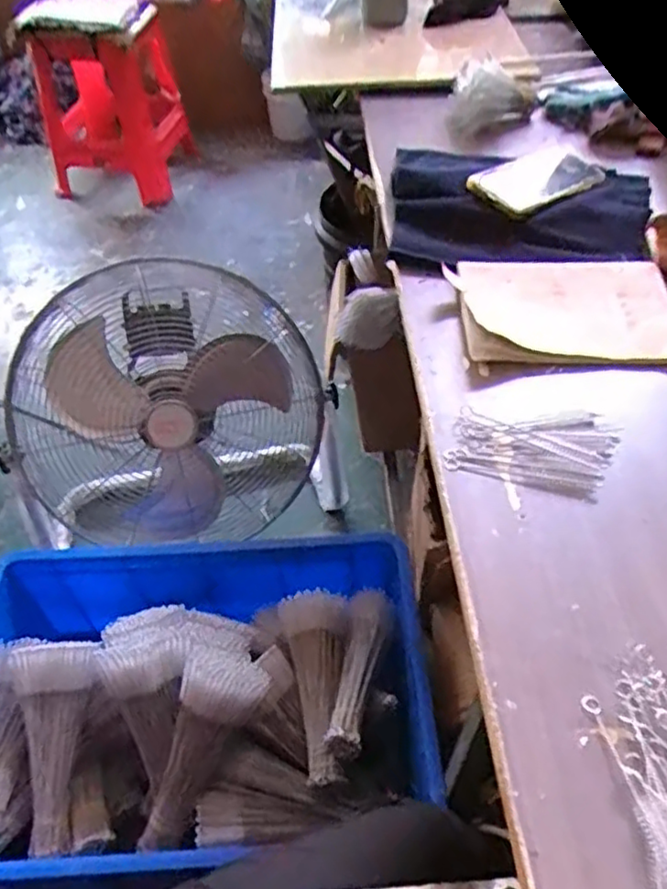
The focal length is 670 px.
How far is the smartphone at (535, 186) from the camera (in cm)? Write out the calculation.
Edge pixels: (466, 187), (605, 174)
Actual size across the line of sight ≈ 15.1 cm
Size in the image = √((605 - 466)² + (187 - 174)²) = 140 px
Distance from the camera = focal length × actual size / size in the image = 670 × 15.1 / 140 = 72.3 cm
